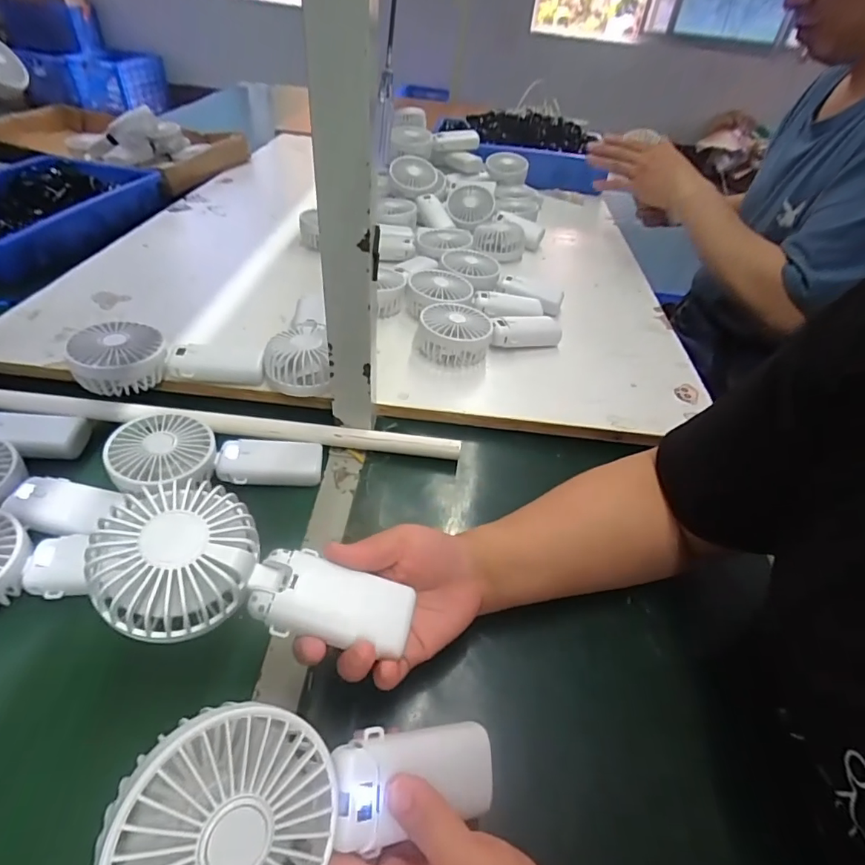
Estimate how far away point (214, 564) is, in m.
0.265
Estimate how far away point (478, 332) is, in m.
0.589
